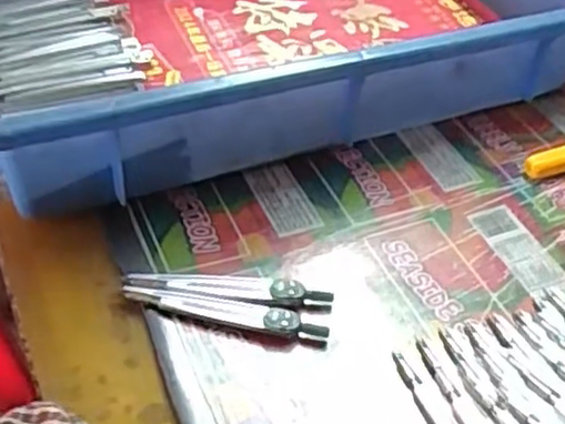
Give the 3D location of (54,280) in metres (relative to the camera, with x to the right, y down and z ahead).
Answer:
(-0.122, 0.037, 0.419)

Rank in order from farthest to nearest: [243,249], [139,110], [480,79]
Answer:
1. [480,79]
2. [243,249]
3. [139,110]

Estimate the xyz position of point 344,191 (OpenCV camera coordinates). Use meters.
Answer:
(0.039, -0.013, 0.482)

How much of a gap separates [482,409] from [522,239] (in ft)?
0.445

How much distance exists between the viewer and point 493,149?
51.9cm

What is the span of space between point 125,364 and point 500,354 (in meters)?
0.184

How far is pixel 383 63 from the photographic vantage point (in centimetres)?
45.5

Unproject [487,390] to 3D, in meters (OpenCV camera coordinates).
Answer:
(0.097, 0.085, 0.357)

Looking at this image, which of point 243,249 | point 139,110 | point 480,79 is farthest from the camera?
point 480,79

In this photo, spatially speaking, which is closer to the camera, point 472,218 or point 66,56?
point 472,218

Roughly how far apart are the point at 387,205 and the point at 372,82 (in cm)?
7.6

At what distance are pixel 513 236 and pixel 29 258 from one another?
280mm

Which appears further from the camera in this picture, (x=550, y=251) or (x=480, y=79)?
(x=480, y=79)

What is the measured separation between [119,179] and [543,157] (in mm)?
270

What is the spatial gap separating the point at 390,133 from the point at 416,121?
0.023 meters

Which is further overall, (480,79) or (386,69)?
(480,79)

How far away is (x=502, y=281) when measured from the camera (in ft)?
1.406

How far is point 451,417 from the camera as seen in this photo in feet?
1.165

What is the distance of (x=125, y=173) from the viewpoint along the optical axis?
44.3 cm

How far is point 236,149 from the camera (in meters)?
0.465

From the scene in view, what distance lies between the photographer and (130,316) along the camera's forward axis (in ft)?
1.313

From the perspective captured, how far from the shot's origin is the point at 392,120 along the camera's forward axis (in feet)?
1.667

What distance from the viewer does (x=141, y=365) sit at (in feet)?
1.241
